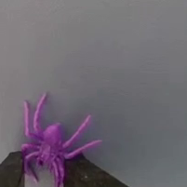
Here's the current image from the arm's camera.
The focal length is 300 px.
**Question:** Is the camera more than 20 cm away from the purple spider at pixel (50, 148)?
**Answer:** No

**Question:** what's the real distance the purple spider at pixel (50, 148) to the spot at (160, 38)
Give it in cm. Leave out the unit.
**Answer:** 4.8

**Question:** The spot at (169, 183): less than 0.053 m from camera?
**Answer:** No

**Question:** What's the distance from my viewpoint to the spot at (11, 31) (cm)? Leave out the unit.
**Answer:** 9.6

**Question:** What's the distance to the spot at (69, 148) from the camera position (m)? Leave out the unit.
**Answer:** 0.103

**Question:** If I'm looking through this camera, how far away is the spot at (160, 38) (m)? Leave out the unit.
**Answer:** 0.096

